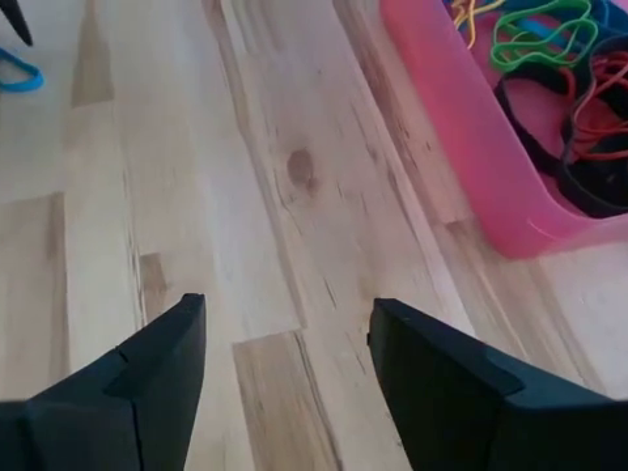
(1) How far ahead, along the approach direction, is the translucent pink bin near (534, 224) from the gripper fingers (m)?
Solution: Approximately 0.097 metres
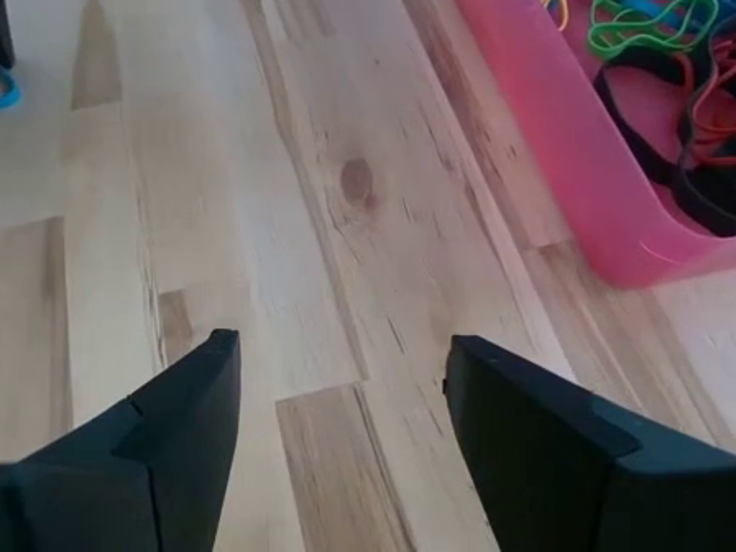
(2) How far ahead, along the approach direction, is the translucent pink bin near (644, 247) from the gripper fingers (m)?
Solution: Approximately 0.101 metres
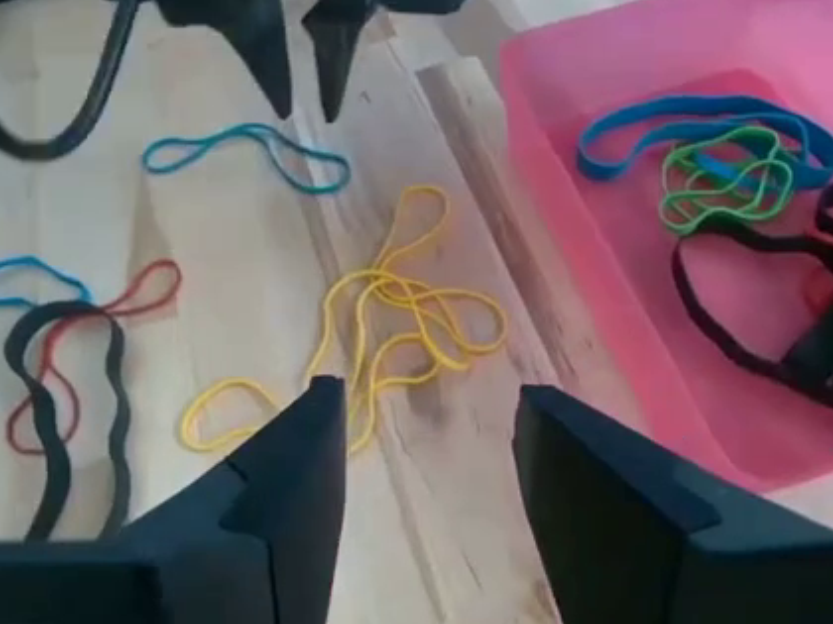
(3) How far ahead, along the approach direction, is the translucent pink bin near (764, 32) from the gripper fingers (m)?
Solution: Approximately 0.321 metres
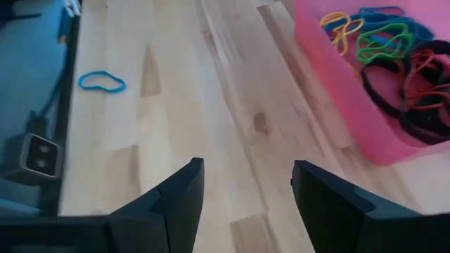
(4) How far ahead, along the approach direction, is the translucent pink bin near (388, 146) from the gripper fingers (m)?
Solution: Approximately 0.085 metres
